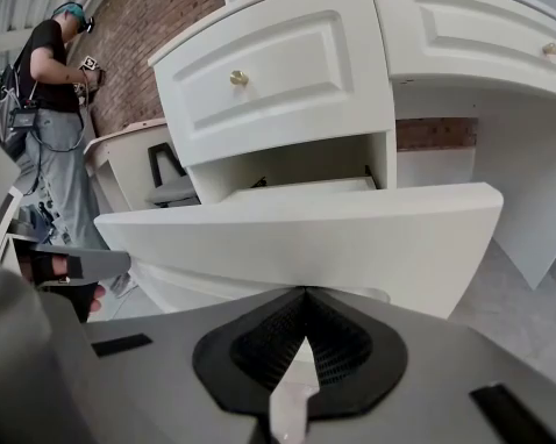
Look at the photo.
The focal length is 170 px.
> Of the spot at 195,183 and the spot at 225,122, which one is farther from the camera?
spot at 195,183
> Of the spot at 175,194 and the spot at 363,73, which one is farther from the camera?
spot at 175,194
> Of the spot at 219,120 and the spot at 419,71, which one is farther from the camera?
spot at 219,120
> I need the actual distance from the spot at 175,194 to the spot at 363,73, not the on-screen one. I need it in centimeters. Number only.
61.5
> Taking 9.6 cm as the threshold, is the spot at 341,95 beyond it from the camera? Reply YES or NO.
YES
> Distance from the spot at 419,71 to the spot at 219,120? I need it in centimeters. Number only.
30.4
